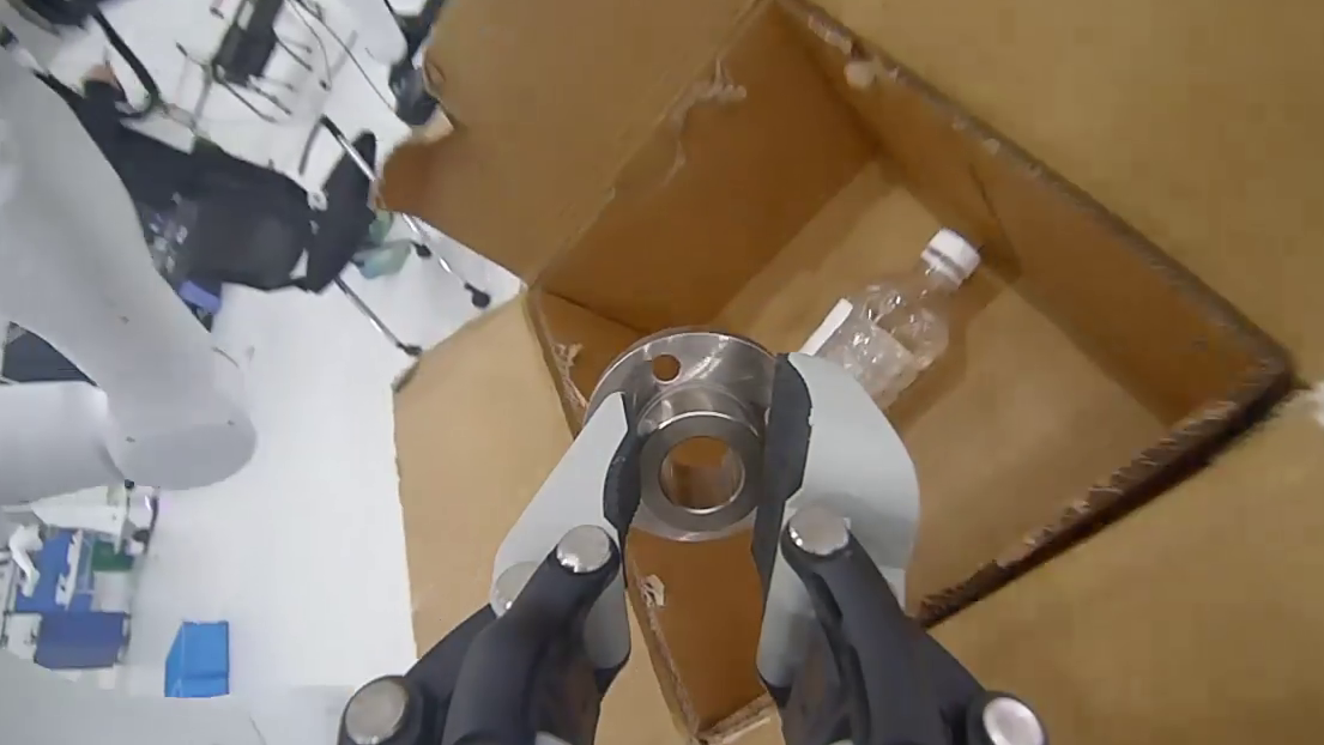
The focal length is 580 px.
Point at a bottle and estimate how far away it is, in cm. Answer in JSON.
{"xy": [886, 334], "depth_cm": 36.1}
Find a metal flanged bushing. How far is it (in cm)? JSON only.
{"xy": [694, 391], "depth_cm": 12.8}
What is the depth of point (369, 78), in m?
3.27
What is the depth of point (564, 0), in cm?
27.9
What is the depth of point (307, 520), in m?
2.68
